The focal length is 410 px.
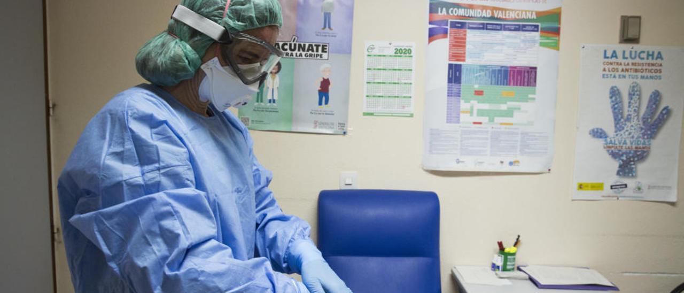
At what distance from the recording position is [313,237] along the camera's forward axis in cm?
185

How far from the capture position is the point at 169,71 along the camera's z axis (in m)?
0.84

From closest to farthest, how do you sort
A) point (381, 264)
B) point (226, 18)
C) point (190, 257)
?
point (190, 257) → point (226, 18) → point (381, 264)

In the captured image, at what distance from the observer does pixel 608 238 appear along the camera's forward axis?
6.14 ft

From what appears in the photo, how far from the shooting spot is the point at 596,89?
1.81 metres

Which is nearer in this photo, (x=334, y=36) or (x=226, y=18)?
(x=226, y=18)

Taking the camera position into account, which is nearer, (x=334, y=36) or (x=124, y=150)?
(x=124, y=150)

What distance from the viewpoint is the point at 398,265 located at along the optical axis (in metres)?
1.67

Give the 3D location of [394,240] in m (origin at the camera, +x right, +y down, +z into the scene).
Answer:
(0.22, 0.39, 1.68)

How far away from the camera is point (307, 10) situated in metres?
1.75

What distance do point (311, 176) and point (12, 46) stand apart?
1.23m

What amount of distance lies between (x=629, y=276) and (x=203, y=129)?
79.3 inches

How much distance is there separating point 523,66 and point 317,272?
4.38 feet

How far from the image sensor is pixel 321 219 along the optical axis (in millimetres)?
1706

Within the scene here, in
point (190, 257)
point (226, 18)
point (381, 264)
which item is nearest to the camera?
point (190, 257)

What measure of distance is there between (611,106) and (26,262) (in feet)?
8.39

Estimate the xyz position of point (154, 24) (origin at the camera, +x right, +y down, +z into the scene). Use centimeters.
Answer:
(-81, -52, 175)

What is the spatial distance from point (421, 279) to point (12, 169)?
163cm

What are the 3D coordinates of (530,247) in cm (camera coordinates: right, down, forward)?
(86, 46, 187)

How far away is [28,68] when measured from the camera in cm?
163

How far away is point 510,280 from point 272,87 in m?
1.30

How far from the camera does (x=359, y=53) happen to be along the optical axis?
1.77m

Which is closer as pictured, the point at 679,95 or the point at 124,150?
the point at 124,150
